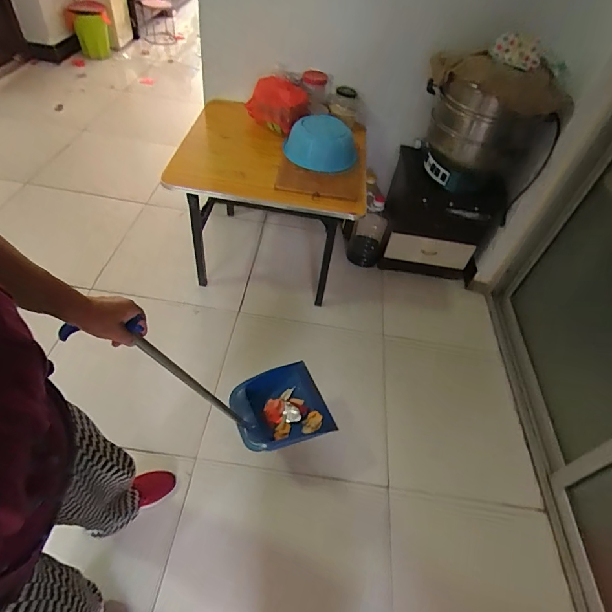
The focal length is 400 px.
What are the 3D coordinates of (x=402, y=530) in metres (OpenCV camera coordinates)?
(0.288, 0.673, 1.204)

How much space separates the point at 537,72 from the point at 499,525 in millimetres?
1571

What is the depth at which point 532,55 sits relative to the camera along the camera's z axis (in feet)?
4.646

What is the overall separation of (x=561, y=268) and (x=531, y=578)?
126.6cm

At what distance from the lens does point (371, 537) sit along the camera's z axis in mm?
1191

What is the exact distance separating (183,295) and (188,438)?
0.643 metres

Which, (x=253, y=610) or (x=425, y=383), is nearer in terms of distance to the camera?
(x=253, y=610)

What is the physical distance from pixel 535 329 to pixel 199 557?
176.9 cm

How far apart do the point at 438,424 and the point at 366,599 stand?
716mm

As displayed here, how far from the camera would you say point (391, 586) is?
110.3 centimetres

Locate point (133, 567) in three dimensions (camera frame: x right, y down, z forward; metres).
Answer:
(-0.459, 0.697, 1.070)

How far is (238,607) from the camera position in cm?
103.8

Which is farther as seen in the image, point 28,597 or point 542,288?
point 542,288

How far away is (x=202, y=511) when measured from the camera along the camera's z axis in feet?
3.826

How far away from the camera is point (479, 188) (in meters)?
1.629

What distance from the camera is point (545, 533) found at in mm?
1240

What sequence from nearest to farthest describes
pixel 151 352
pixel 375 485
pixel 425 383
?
pixel 151 352, pixel 375 485, pixel 425 383

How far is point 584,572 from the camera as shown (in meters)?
1.168

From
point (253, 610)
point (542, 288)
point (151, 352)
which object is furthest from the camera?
point (542, 288)

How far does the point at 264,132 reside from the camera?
1.624 metres

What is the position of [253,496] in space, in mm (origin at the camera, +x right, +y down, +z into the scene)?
(-157, 573, 1209)

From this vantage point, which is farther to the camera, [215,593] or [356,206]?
[356,206]

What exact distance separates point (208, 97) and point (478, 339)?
1553 mm
